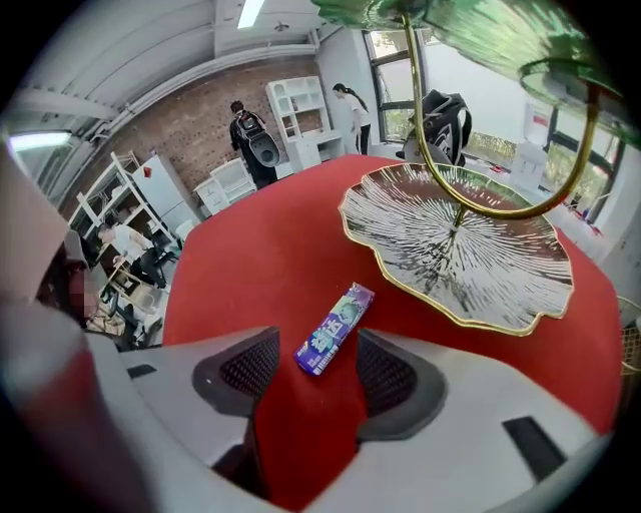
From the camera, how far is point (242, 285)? 0.180 meters
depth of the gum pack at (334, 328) 0.108 meters
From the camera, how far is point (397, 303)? 0.122 meters
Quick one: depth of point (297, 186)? 0.363 meters
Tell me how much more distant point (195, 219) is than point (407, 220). 1.970 meters
